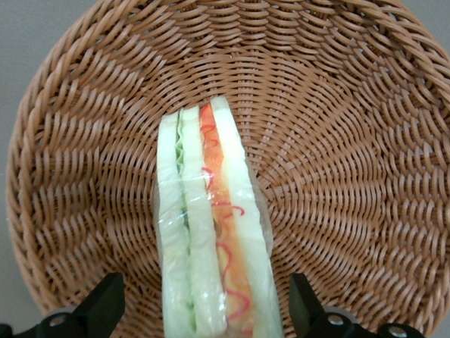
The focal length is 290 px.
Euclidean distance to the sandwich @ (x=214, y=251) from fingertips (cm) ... 4.1
